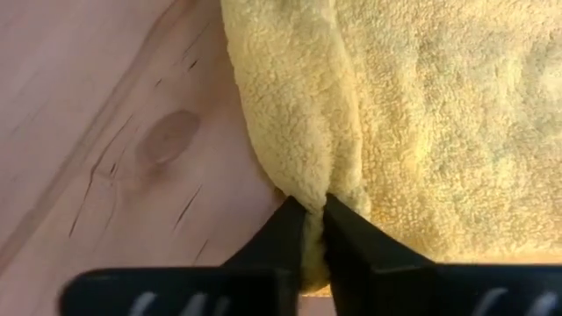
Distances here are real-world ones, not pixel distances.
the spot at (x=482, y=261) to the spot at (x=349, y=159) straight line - 6 cm
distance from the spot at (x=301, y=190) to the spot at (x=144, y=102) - 6 cm
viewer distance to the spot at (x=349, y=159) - 10 cm
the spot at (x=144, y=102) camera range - 10 cm
